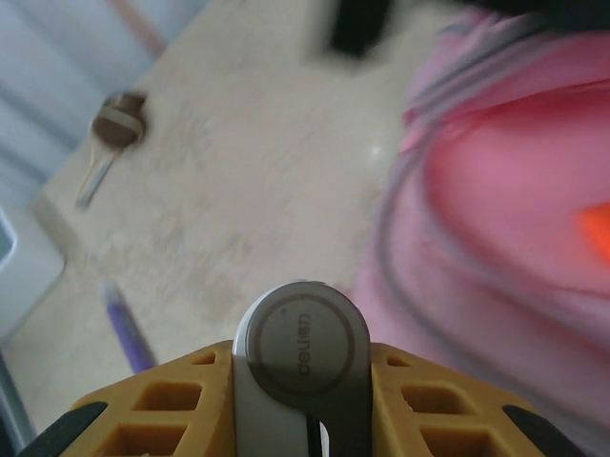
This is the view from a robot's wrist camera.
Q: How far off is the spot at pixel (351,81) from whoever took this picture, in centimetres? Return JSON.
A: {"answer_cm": 40}
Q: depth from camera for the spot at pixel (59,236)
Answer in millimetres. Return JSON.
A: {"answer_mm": 488}
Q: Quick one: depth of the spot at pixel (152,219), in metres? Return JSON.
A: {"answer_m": 0.43}
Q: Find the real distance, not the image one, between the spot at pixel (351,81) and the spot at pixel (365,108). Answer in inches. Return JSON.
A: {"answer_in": 2}
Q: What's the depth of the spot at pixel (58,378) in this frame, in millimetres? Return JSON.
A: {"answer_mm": 371}
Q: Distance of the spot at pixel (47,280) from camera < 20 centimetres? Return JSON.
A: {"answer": false}
